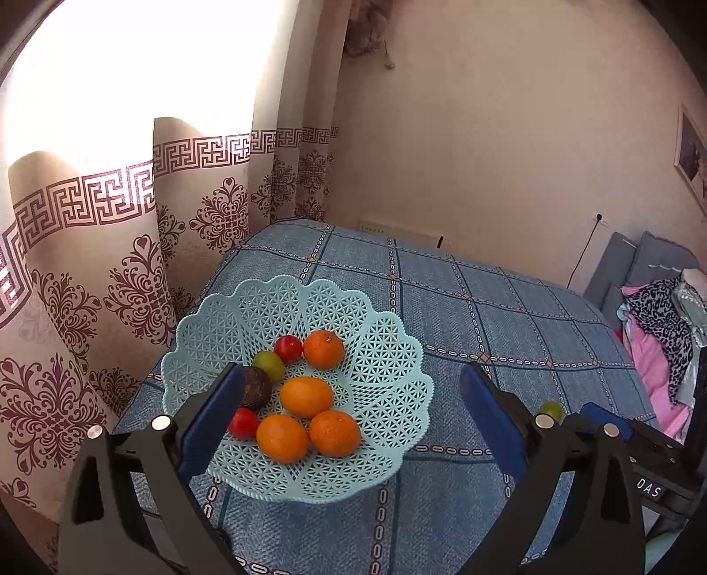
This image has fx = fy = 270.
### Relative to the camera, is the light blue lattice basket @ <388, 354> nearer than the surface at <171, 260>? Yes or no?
yes

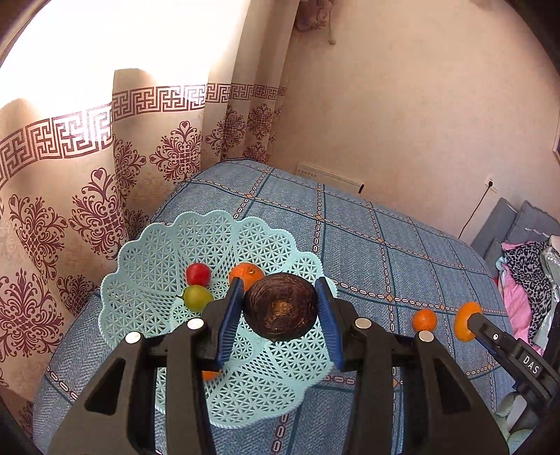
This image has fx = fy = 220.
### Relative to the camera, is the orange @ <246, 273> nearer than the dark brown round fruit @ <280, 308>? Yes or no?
no

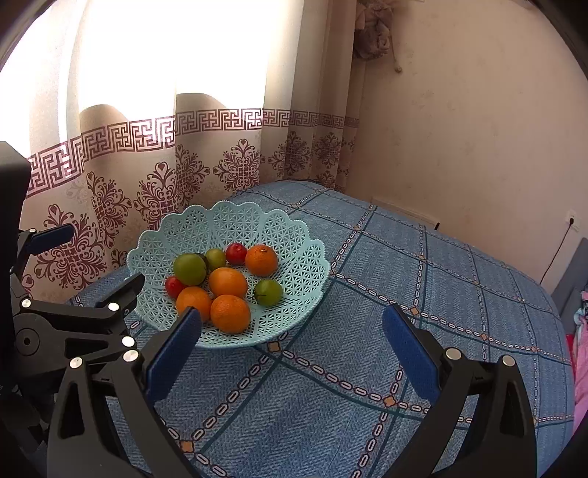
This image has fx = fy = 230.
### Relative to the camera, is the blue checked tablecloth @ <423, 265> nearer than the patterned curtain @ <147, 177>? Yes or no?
no

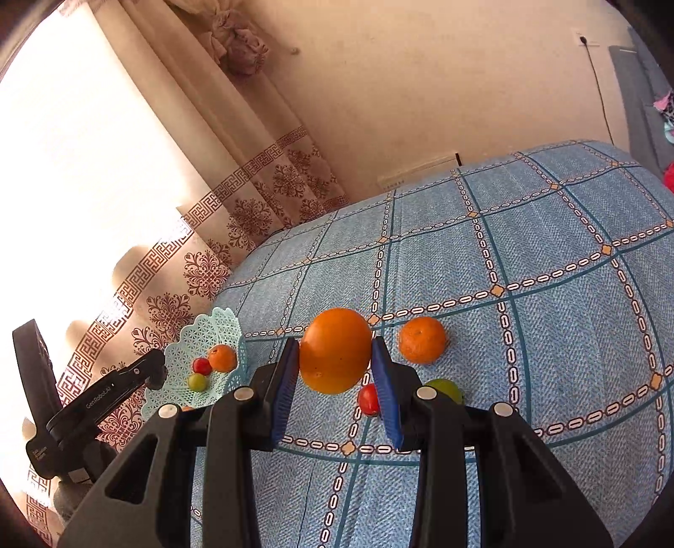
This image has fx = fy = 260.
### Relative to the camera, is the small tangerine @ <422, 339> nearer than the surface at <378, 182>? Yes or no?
yes

